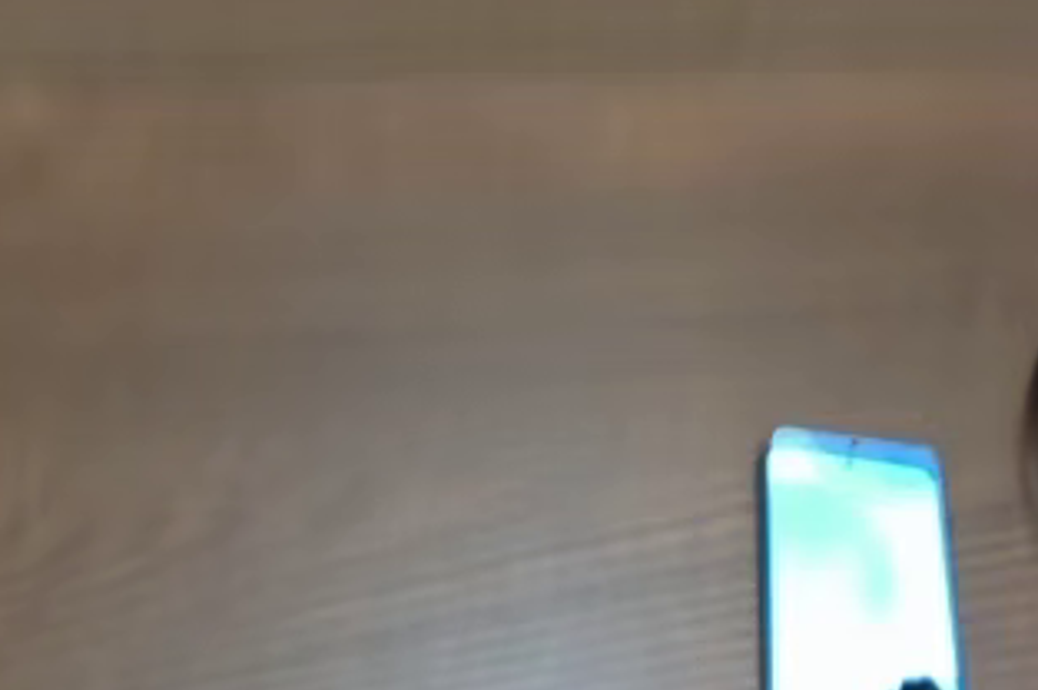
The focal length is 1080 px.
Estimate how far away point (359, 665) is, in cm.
42.7
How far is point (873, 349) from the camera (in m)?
0.508
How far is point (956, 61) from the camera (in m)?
0.606
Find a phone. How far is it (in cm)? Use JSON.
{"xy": [857, 605], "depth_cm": 43.5}
